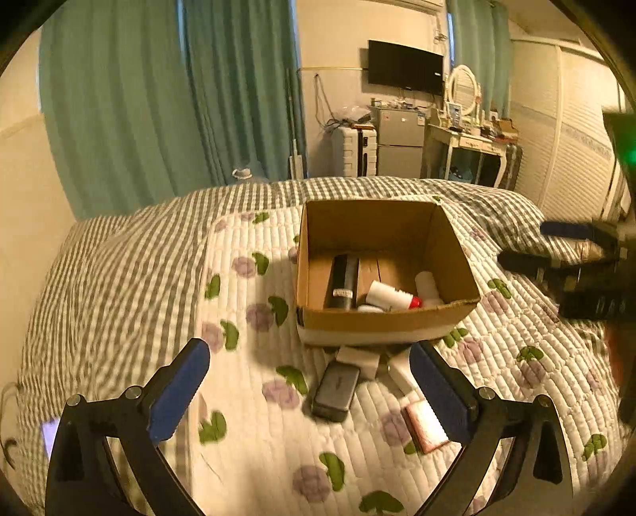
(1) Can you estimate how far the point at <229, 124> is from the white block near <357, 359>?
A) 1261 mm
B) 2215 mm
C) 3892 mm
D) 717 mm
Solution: B
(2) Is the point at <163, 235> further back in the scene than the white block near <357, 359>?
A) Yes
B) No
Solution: A
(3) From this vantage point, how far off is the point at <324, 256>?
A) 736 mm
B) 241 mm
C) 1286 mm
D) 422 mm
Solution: D
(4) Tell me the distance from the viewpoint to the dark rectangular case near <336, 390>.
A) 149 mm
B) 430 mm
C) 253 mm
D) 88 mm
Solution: C
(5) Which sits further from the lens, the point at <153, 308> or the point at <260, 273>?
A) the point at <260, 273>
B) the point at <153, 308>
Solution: A
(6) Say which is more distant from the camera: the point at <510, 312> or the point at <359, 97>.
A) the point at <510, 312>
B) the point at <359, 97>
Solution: B
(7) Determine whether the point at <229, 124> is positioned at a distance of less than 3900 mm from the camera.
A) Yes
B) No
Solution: A
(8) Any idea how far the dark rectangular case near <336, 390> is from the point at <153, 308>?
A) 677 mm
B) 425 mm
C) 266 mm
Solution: C
